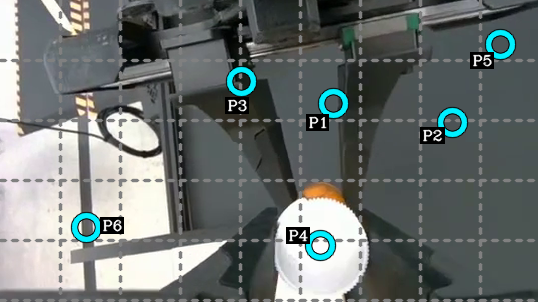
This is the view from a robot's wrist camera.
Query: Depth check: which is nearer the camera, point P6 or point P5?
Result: point P5
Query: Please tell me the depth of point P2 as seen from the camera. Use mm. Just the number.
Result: 345
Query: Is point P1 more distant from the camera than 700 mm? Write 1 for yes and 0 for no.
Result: 0
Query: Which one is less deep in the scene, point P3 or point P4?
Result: point P4
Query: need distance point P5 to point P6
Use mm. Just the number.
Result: 1829
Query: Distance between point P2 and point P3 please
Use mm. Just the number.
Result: 314
